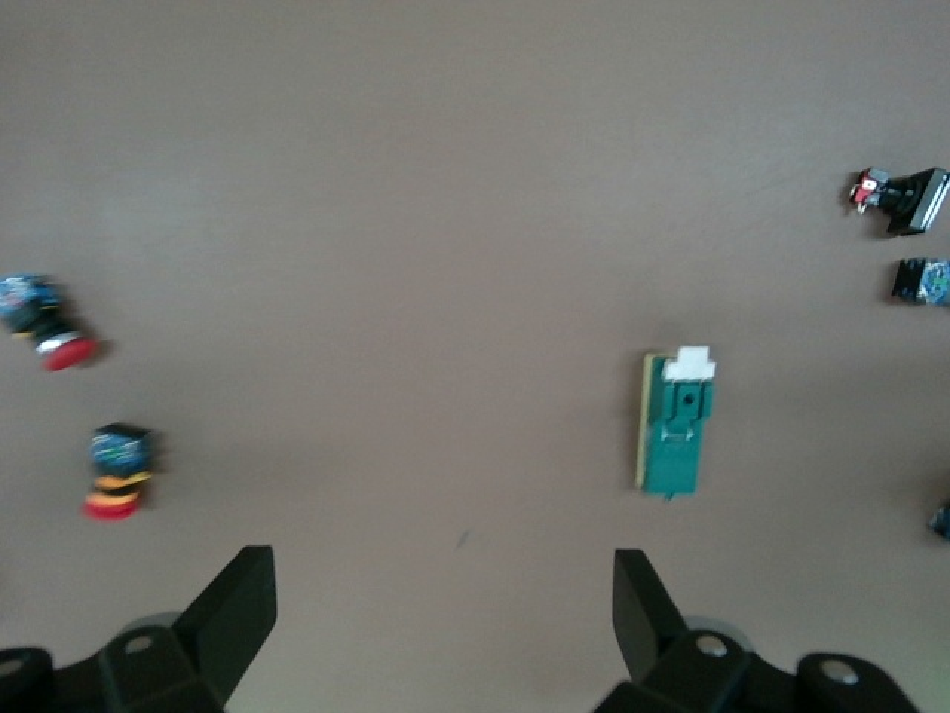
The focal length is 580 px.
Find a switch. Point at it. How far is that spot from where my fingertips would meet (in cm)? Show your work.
Where the fingertips would meet: at (443, 580), depth ~ 16.4 cm
Switch: at (677, 422), depth ~ 46.9 cm
Ahead = object depth - fingertip depth = 46.9 - 16.4 = 30.5 cm
Right of the fingertips ~ 17.2 cm
Down from the fingertips ~ -1.4 cm
Distance = sqrt(ahead**2 + right**2 + down**2) = sqrt(30.5**2 + 17.2**2 + (-1.4)**2) = 35.0 cm
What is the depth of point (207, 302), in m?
0.479
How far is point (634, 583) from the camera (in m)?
0.129
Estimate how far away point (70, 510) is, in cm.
50.4
